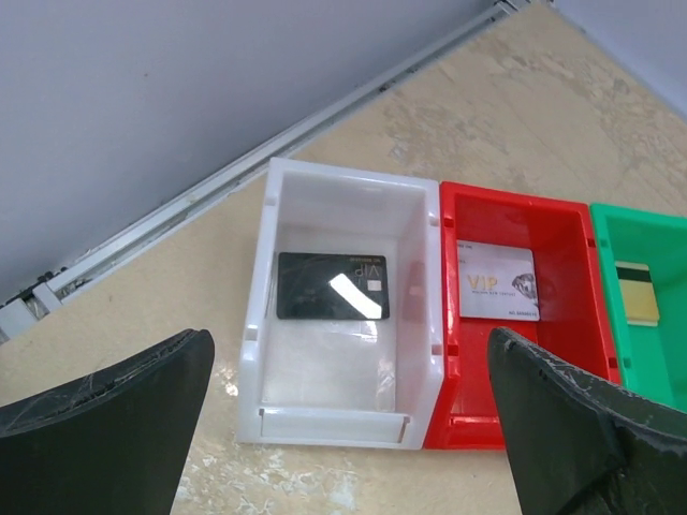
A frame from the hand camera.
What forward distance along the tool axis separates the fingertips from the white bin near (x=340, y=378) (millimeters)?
86 millimeters

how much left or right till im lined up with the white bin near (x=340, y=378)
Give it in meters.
left 0.015 meters

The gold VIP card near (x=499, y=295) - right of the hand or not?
yes

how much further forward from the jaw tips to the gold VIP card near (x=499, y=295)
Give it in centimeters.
15.5 centimeters

